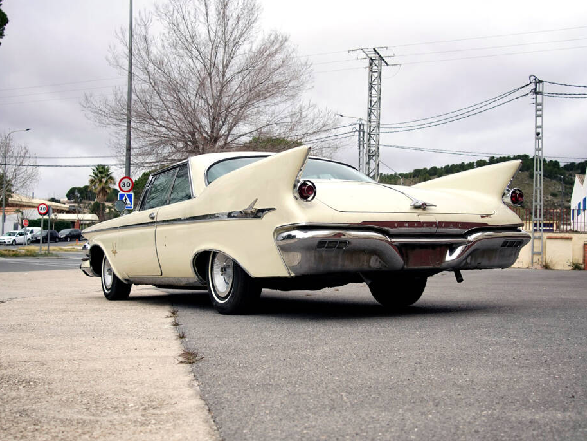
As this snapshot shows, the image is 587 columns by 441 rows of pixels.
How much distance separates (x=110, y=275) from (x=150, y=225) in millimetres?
1576

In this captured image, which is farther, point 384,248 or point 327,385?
point 384,248

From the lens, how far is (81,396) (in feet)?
10.0

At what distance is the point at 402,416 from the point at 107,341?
8.48 ft

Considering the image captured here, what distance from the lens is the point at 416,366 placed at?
349 cm

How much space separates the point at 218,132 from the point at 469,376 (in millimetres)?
22827

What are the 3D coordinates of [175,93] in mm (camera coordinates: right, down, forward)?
(-4335, -4665, 25219)

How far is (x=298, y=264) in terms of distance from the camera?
5027 mm

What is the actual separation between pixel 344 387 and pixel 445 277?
11.5 metres

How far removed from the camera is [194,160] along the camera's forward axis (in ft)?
22.0

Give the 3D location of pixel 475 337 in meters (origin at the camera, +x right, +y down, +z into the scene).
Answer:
(1.15, 0.74, 4.35)

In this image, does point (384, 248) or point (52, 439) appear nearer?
point (52, 439)

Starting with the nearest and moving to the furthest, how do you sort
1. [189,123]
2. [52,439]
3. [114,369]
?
[52,439] → [114,369] → [189,123]

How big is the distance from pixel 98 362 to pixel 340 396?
62.0 inches

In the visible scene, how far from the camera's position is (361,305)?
698 cm

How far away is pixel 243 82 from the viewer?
2557 cm

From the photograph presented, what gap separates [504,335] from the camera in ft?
14.5

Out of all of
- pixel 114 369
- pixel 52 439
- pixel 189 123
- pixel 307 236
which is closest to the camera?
pixel 52 439

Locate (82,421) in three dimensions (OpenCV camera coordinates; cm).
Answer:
(-82, 78, 268)

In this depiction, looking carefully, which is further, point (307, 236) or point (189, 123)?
point (189, 123)

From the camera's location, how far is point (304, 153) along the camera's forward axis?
516 cm

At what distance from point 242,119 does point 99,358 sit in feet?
71.9

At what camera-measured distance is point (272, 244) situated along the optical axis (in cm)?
519
